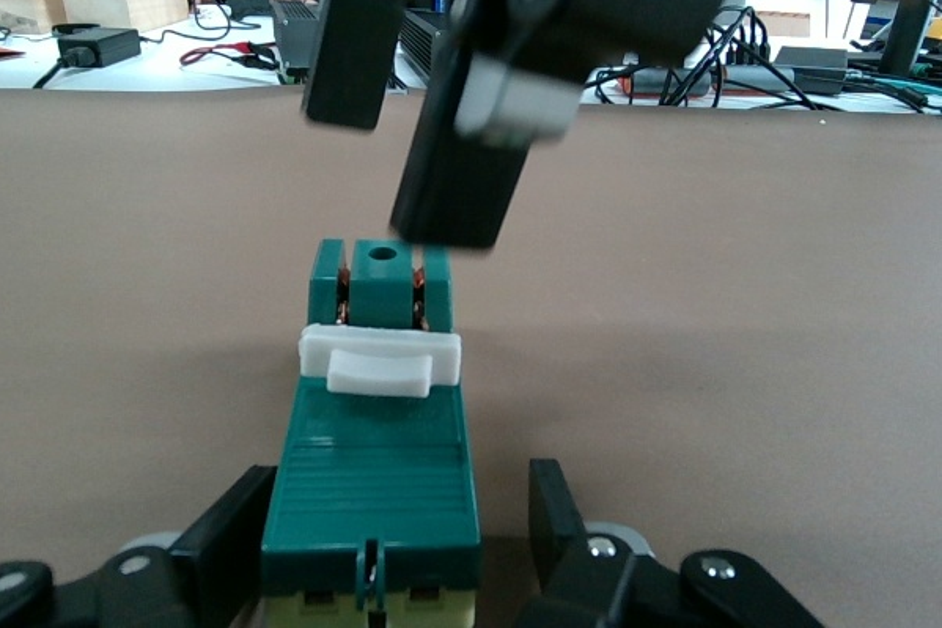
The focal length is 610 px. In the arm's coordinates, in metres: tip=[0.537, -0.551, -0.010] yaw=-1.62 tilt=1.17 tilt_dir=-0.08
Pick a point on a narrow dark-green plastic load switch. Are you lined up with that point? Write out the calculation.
Narrow dark-green plastic load switch: pixel (371, 465)
Going straight down, the gripper lands at: (405, 487)
Offset right in the picture ≈ -0.007 m
Offset up in the picture ≈ -0.022 m (as if seen from straight overhead; perspective puts the point's pixel above the landing spot)
Picture right, in the arm's axes = (cos(yaw), sin(yaw)) = (cos(-1.62), sin(-1.62)) = (-0.049, -0.999)
Picture up, in the arm's axes = (-sin(yaw), cos(yaw)) = (0.999, -0.049)
Move = offset right · picture right + offset up · picture up = -0.007 · (-0.049, -0.999) + (-0.022) · (0.999, -0.049) = (-0.022, 0.008) m
Target = tip + move = (0.537, -0.551) + (-0.022, 0.008) = (0.515, -0.543) m
Distance to move = √((-0.022)² + 0.008²) = 0.023 m
Lined up (within 0.02 m)? 0.023 ≥ 0.02, so no
